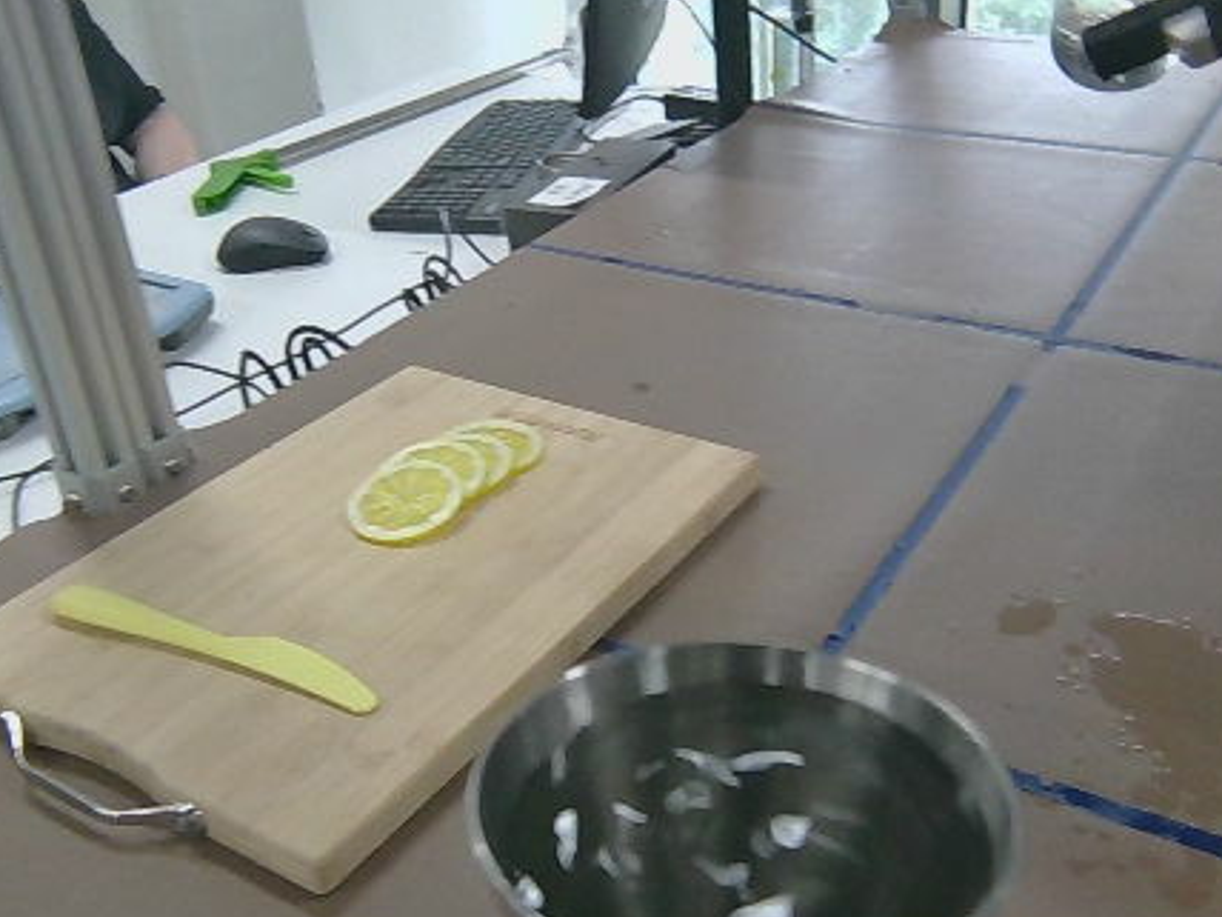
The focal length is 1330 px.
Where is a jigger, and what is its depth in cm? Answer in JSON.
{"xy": [746, 849], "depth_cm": 17.9}
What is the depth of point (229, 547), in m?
0.63
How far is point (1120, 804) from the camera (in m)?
0.49
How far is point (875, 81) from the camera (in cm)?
137.8
